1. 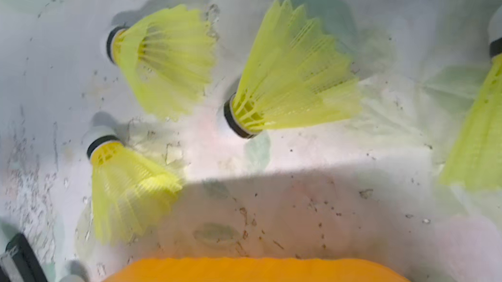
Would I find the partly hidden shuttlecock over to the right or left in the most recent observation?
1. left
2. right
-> 1. left
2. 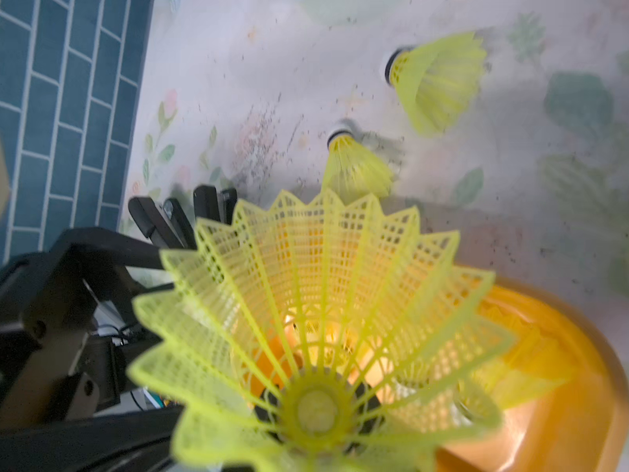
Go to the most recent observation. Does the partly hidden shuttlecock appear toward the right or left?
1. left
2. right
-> 2. right
